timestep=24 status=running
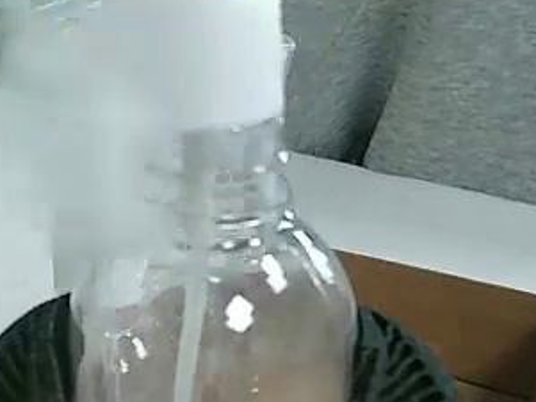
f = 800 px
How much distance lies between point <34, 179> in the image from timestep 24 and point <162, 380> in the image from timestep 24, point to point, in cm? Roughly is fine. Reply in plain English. I get 44 cm.
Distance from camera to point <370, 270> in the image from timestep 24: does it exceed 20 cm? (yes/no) Yes.
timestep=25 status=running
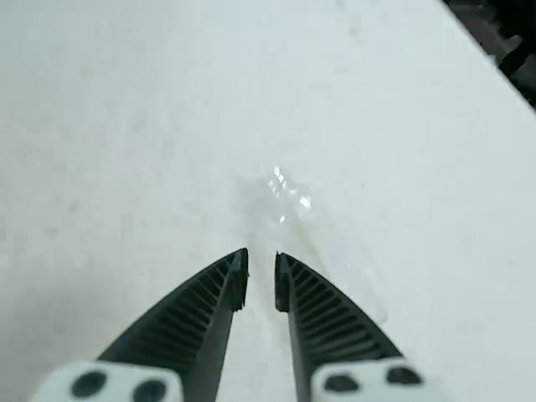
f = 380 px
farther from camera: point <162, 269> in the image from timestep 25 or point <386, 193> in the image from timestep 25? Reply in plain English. Farther: point <386, 193> in the image from timestep 25
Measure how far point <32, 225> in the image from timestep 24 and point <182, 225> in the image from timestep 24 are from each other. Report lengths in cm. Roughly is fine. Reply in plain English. It's about 40 cm.
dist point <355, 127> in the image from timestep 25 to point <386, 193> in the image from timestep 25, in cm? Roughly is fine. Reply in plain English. I'd say 7 cm.
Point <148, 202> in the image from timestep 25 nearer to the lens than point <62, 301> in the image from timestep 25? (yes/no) No.
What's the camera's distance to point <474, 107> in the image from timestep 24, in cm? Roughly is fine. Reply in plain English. Around 47 cm.
